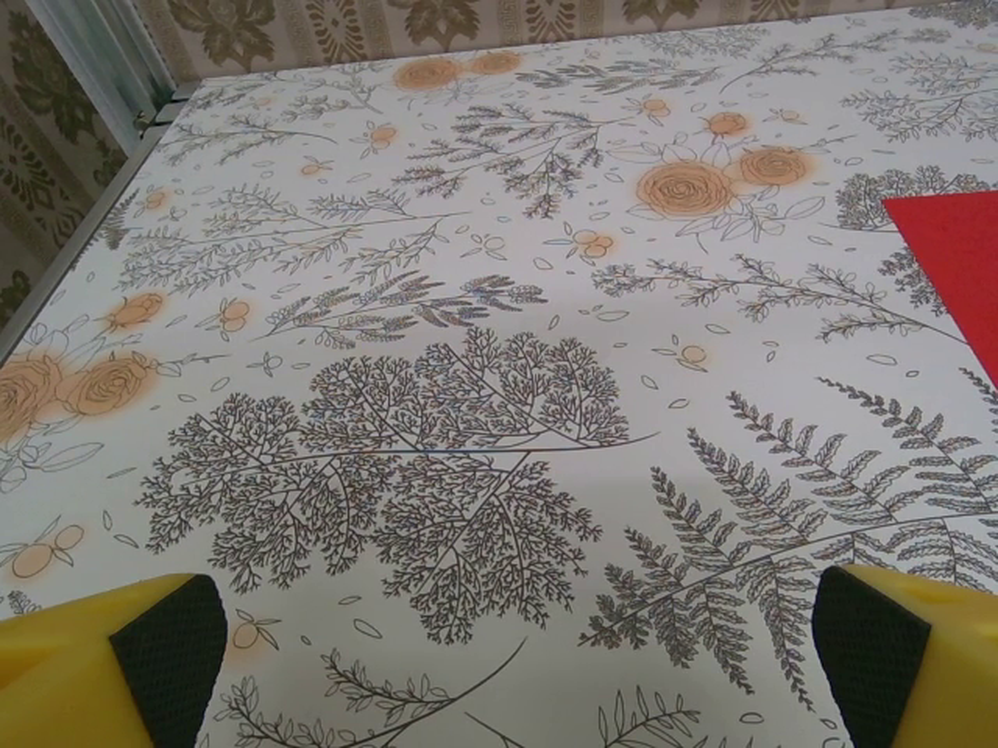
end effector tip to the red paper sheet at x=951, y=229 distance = 23.1 cm.
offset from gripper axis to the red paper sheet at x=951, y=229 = Right 16.6 cm, up 2.2 cm.
